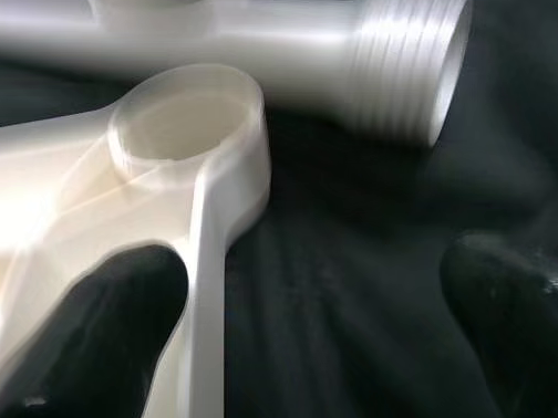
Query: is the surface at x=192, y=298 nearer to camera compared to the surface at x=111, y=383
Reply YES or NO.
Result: NO
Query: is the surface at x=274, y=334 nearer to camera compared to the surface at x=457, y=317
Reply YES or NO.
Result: NO
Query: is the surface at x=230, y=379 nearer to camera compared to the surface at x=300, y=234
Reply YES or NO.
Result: YES
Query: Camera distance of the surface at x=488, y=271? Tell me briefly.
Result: 80 mm, roughly.
